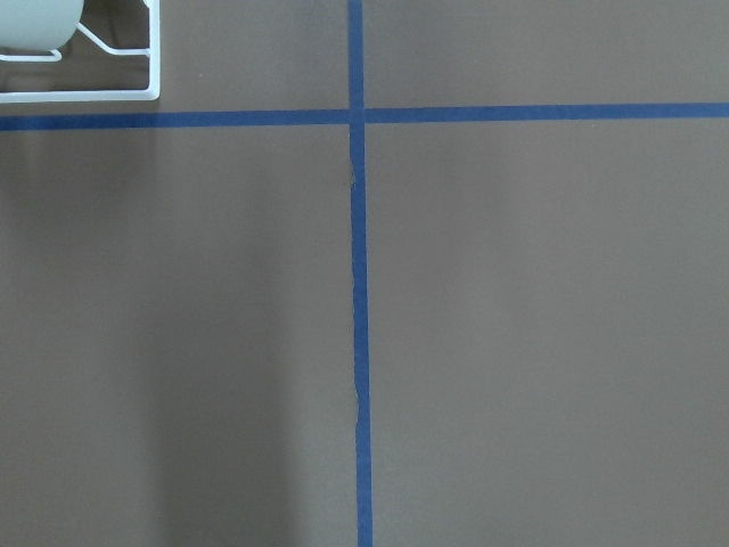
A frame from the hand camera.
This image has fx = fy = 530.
Estimate the distance from the camera to pixel (349, 488). Use m.
=> 0.347 m
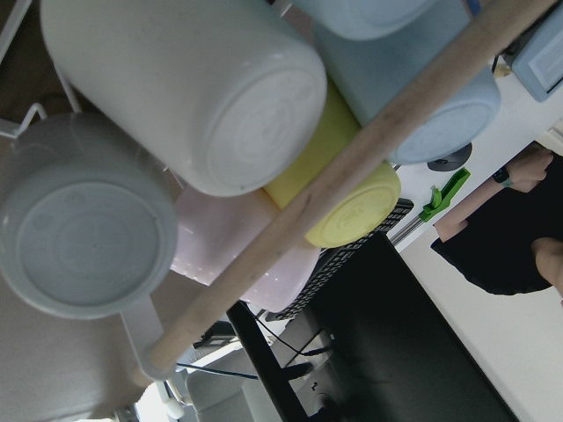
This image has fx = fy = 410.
Estimate the distance from the camera to pixel (340, 188). Use m.
=> 0.146 m
